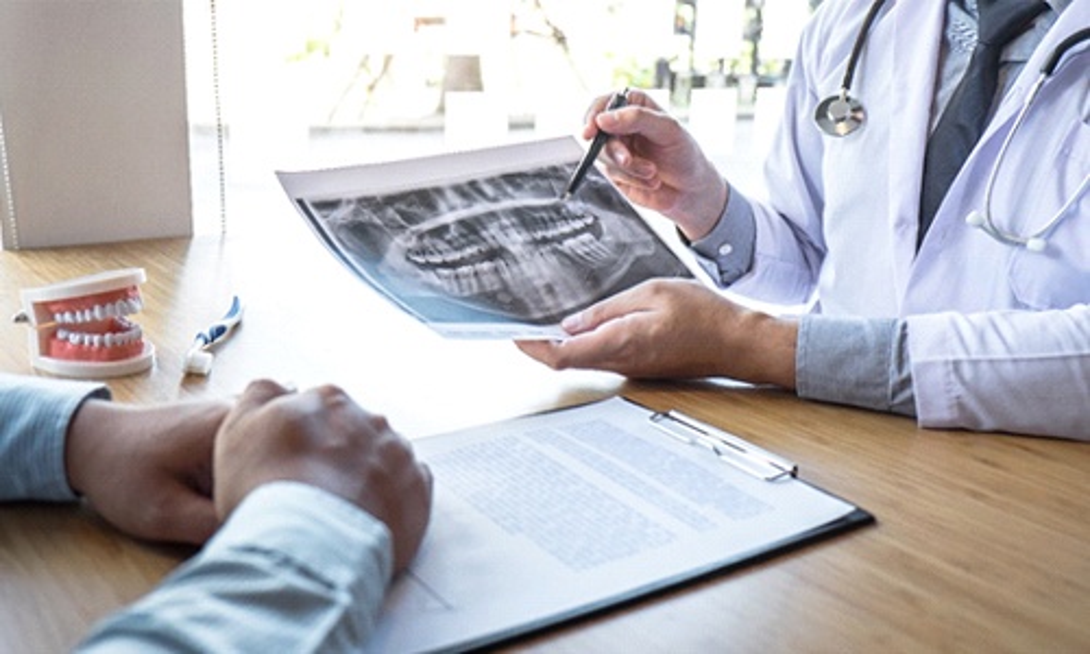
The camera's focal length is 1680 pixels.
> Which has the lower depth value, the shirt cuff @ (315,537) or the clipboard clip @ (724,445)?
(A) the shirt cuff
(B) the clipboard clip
(A)
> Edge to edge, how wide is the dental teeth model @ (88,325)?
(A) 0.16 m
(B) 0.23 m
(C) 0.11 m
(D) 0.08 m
(D)
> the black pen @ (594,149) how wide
0.01 m
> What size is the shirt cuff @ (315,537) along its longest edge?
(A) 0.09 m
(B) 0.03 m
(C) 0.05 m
(A)
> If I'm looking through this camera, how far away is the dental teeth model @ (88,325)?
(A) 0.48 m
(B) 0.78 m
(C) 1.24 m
(C)
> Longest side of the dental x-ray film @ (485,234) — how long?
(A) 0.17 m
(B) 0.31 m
(B)
